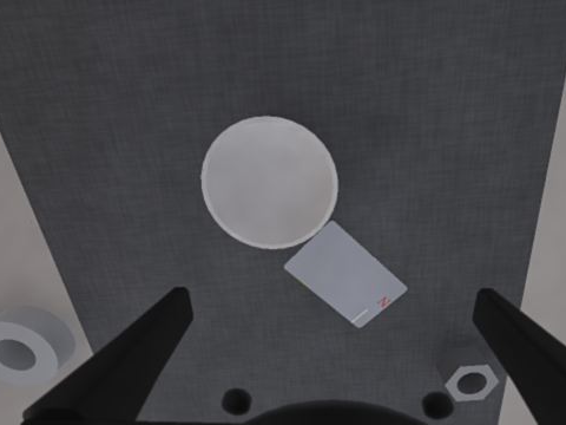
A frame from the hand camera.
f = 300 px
camera to the bowl located at <269, 182> distance pls
Answer in m. A rough figure will do. Number only.
0.20
camera to the card located at <344, 275> distance pls
Answer in m. A rough figure will do. Number only.
0.23
camera to the spot at <39, 28> distance pls
Answer in m. A rough figure will do. Number only.
0.19
camera to the spot at <197, 46> distance pls
Answer in m. A rough figure will do. Number only.
0.18
